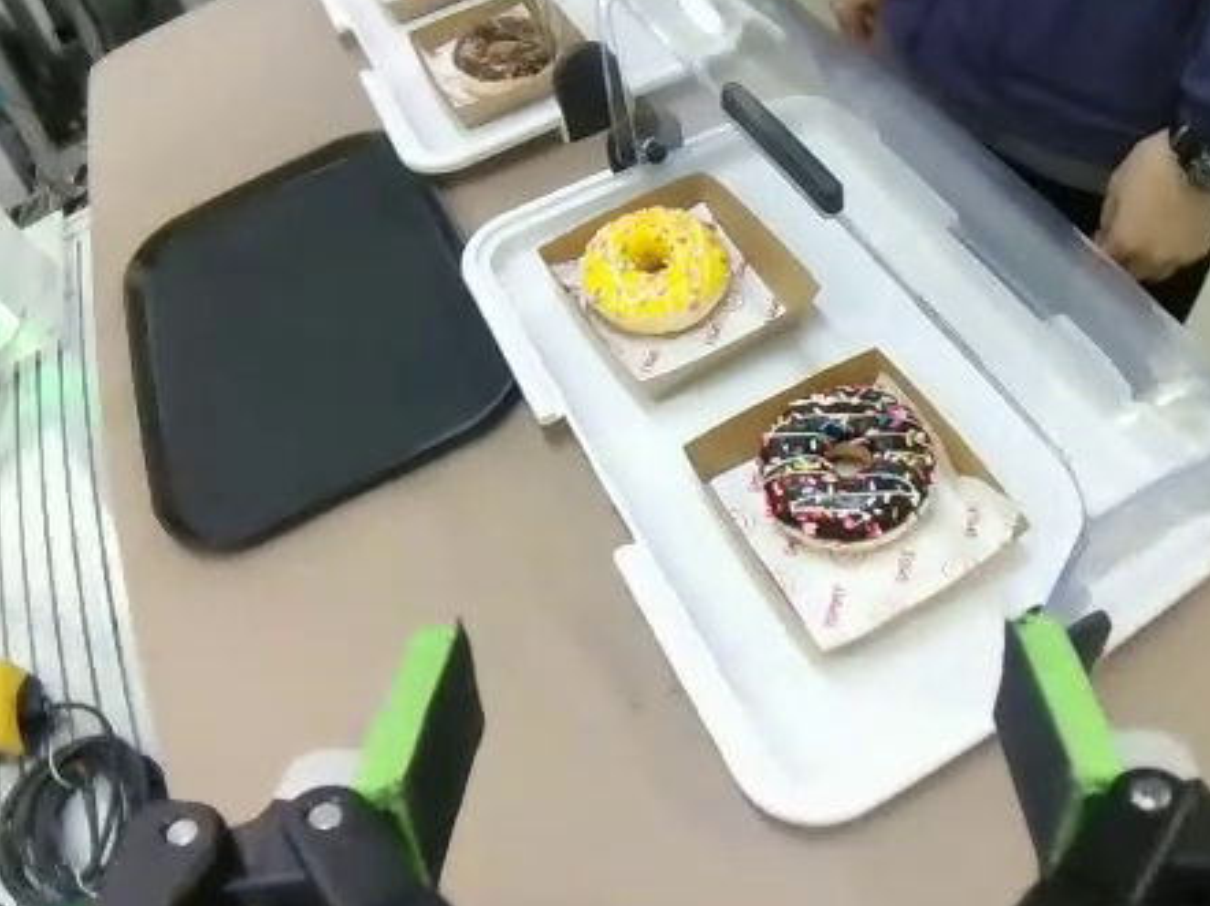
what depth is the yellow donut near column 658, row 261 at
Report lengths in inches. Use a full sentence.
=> The yellow donut near column 658, row 261 is at a depth of 25.1 in.
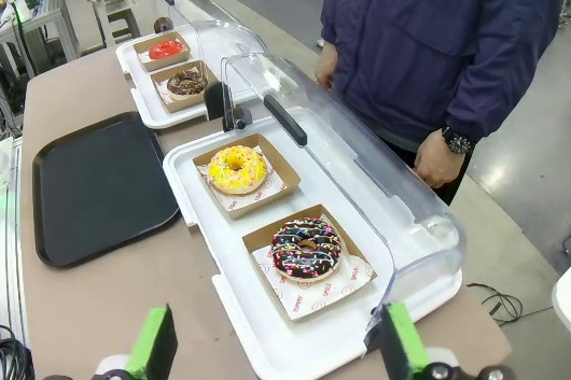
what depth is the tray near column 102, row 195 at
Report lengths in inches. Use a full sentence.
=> The tray near column 102, row 195 is at a depth of 27.1 in.
